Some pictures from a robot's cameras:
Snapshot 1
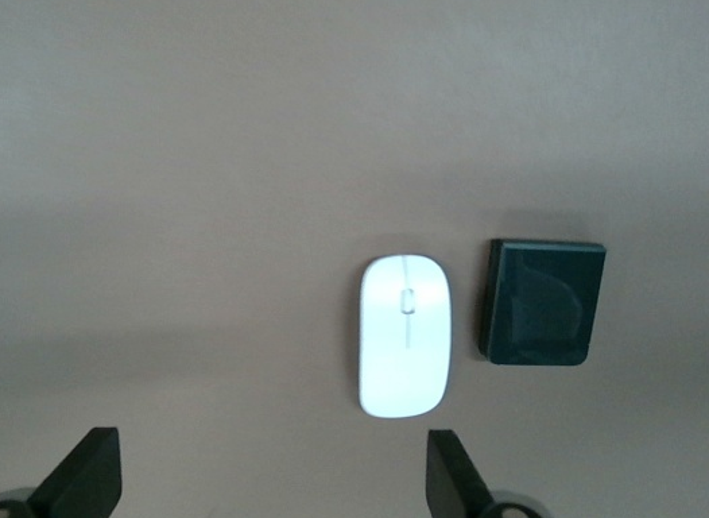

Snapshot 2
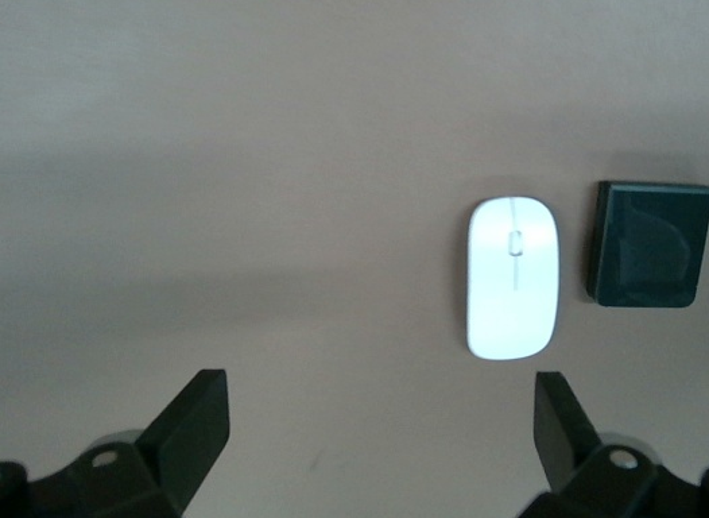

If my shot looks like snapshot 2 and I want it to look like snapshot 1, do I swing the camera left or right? right
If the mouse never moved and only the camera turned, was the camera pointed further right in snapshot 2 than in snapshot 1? no
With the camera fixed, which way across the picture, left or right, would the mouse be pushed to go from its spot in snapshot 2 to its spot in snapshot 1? left
